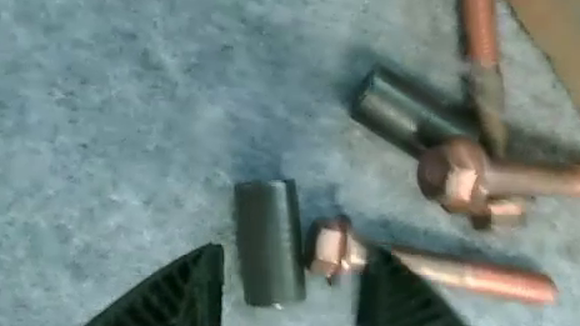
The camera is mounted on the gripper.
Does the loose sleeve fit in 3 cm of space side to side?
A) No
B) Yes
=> B
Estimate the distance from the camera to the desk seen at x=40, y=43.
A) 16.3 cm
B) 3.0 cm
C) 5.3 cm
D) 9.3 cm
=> A
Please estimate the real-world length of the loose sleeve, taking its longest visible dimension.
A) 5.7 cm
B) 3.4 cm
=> B
